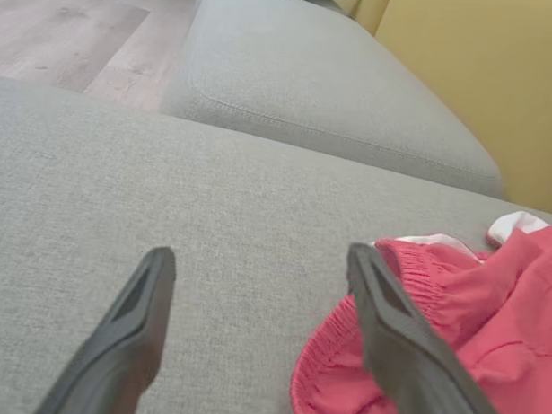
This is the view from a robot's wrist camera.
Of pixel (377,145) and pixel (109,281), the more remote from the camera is pixel (377,145).
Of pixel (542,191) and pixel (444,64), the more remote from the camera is pixel (444,64).
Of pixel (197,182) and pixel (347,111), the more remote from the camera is pixel (347,111).
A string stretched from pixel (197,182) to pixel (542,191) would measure 24.5 inches.
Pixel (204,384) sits 7.7 inches from the camera.
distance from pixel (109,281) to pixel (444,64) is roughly 41.8 inches
